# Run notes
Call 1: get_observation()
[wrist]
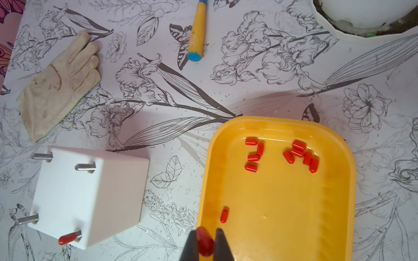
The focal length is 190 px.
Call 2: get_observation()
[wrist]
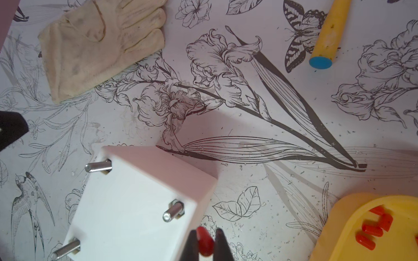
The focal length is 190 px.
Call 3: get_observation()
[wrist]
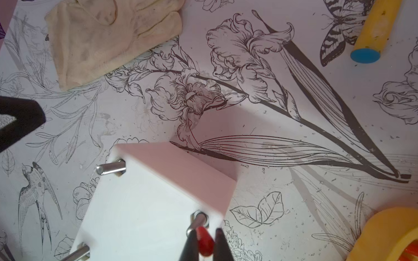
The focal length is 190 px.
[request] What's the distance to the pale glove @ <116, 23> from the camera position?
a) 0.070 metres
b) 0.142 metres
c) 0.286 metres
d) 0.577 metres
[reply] c
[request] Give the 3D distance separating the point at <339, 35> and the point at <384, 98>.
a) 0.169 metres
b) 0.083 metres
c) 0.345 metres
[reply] b
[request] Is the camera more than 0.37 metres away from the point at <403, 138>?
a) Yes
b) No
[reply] b
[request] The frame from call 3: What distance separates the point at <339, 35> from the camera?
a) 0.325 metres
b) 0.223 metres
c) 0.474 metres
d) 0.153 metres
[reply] b
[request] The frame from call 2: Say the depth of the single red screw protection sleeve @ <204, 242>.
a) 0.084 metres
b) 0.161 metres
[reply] a
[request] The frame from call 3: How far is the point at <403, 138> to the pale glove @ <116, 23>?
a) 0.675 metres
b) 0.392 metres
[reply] b
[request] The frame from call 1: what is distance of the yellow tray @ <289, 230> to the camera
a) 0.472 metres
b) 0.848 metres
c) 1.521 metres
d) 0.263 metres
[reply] d
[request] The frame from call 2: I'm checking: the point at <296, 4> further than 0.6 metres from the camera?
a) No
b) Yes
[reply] a
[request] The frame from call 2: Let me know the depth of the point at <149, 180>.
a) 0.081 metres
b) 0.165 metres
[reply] b
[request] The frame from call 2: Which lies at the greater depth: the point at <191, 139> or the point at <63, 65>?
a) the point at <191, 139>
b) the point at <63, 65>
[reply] b
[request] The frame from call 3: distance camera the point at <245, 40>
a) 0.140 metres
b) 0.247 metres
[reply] b
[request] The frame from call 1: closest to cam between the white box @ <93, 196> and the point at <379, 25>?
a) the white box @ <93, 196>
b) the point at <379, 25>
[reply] a
